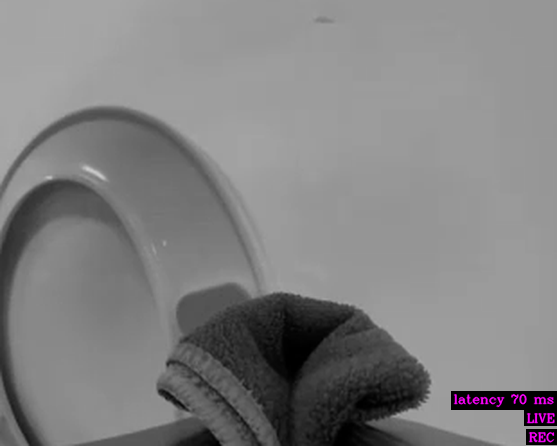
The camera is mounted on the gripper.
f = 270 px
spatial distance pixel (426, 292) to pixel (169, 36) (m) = 0.22
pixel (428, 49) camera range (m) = 0.12
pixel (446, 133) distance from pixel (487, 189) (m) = 0.03
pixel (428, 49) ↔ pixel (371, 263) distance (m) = 0.12
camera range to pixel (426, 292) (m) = 0.11
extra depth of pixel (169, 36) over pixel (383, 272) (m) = 0.06
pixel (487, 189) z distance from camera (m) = 0.11
